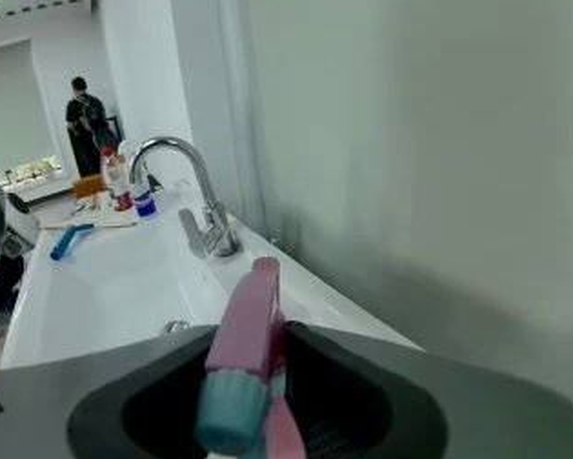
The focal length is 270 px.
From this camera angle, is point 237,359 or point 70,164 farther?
point 70,164

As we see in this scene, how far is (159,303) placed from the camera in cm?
62.9

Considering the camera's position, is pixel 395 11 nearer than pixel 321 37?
Yes

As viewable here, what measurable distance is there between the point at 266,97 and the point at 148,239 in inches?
20.29

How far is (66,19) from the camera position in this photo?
92.59 inches

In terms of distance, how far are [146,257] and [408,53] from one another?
2.541ft

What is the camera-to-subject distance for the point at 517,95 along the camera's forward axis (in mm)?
263

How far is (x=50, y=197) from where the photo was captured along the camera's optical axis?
313.4cm

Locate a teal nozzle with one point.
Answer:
(224, 407)

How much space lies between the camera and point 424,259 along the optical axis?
1.594 feet

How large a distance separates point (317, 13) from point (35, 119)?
429.2cm

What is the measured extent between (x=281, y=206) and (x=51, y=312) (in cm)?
65.0

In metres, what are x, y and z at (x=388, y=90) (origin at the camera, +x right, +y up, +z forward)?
(0.173, 0.225, 0.406)

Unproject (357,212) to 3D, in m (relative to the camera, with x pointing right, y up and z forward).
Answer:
(0.151, 0.035, 0.580)

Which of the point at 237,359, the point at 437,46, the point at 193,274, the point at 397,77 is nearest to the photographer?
the point at 237,359

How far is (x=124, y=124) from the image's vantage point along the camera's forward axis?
2.559m

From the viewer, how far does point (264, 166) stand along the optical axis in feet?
2.679

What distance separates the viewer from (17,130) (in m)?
2.611
